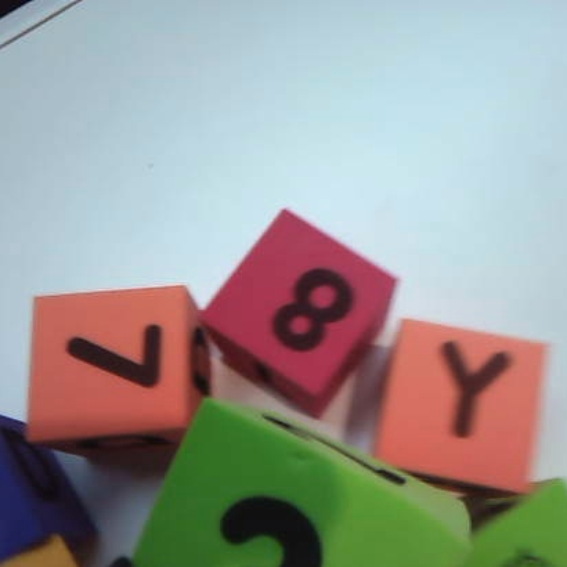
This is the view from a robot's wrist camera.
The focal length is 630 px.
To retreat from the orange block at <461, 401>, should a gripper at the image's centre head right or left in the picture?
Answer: left
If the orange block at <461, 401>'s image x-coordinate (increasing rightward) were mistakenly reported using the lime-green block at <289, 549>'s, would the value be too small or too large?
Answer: too small
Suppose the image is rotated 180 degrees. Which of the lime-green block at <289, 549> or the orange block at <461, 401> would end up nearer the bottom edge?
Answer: the orange block
